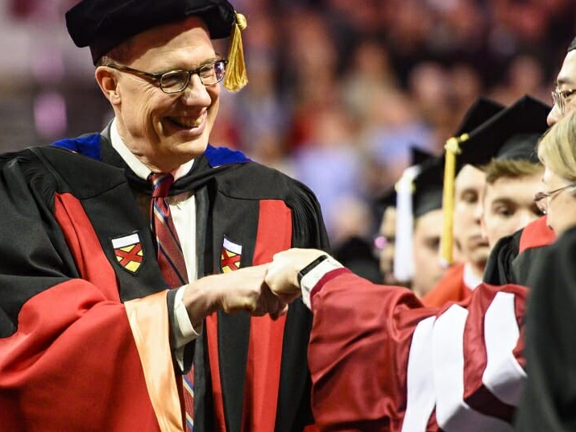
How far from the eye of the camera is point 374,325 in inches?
223

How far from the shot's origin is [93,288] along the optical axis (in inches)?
240

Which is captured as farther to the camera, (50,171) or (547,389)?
(50,171)

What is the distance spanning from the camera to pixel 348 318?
18.8 ft

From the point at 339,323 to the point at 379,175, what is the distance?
1444 cm

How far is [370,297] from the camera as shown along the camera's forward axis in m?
5.73

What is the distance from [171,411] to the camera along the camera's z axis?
599 cm

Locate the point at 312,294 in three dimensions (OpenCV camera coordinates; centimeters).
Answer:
(6, 20, 592)

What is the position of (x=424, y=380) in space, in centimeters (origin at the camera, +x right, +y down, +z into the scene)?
(32, 38, 550)

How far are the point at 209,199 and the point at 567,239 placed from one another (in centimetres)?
293

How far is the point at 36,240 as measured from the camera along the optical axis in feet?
20.2

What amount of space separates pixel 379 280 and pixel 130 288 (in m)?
6.92

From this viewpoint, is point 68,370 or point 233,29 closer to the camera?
point 68,370

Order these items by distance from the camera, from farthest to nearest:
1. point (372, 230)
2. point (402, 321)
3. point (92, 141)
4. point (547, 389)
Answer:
point (372, 230)
point (92, 141)
point (402, 321)
point (547, 389)

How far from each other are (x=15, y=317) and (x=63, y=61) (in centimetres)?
1544

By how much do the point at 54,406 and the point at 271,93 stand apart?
51.3ft

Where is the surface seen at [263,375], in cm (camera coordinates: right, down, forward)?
(-7, 44, 647)

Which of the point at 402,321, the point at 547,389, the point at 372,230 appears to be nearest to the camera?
the point at 547,389

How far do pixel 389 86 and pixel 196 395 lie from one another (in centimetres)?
1567

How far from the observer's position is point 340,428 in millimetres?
5754

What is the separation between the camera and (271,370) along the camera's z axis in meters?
6.54

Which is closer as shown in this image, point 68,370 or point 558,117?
point 68,370

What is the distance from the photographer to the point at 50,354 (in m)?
5.87
